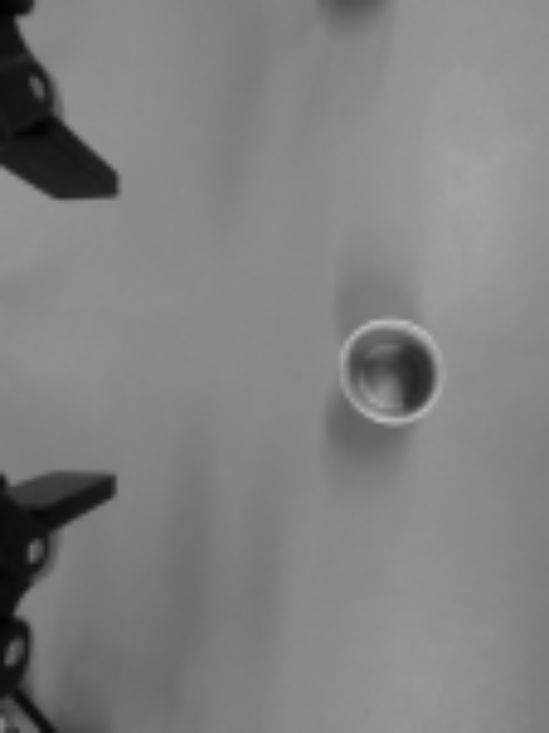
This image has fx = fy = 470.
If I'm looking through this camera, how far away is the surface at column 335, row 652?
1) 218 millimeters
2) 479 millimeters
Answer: 2)
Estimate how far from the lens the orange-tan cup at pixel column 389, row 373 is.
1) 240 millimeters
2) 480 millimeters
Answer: 2)
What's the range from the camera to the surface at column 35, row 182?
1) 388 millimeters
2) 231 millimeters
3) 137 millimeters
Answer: 3)
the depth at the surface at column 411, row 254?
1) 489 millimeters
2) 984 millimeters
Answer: 1)
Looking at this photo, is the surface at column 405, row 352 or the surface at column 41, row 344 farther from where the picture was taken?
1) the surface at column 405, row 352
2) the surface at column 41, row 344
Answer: 2)
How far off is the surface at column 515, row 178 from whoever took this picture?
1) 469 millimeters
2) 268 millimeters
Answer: 1)
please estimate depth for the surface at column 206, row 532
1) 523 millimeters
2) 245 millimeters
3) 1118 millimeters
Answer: 1)
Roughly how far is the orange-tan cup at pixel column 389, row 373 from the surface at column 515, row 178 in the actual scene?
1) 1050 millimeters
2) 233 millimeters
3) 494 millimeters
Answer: 2)
